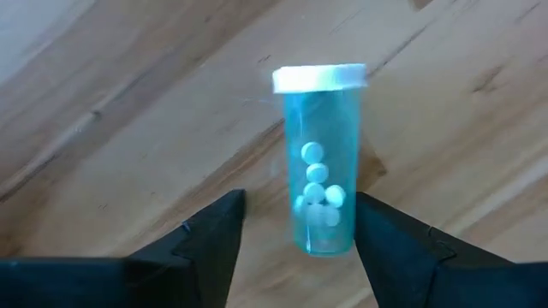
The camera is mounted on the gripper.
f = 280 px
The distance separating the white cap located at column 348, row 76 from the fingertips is 2.2 inches.
